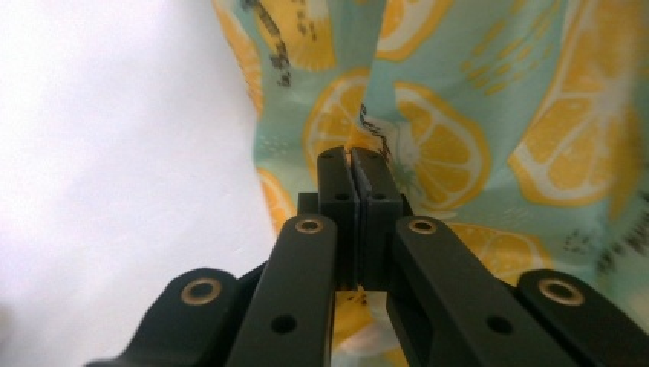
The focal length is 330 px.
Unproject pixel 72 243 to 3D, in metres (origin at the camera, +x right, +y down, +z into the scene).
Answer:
(-0.092, 0.022, 0.120)

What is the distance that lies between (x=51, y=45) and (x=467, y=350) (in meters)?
0.190

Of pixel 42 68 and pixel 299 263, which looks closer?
pixel 299 263

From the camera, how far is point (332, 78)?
0.147 m

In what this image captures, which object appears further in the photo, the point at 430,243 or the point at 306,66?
the point at 306,66

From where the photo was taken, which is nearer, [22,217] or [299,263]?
[299,263]

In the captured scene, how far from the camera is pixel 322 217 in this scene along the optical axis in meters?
0.083

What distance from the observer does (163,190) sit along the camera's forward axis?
131mm

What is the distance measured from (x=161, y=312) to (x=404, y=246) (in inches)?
1.91

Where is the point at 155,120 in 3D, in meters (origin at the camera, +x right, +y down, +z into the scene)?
(-0.072, -0.027, 0.140)

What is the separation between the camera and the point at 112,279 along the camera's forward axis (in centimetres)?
11.9

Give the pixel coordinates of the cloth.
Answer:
[461, 115]

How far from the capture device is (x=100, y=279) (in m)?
0.118

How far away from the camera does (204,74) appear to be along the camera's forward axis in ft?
0.500

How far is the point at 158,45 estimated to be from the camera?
152 mm

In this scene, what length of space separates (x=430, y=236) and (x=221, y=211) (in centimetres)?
8.9

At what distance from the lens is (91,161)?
0.130 metres
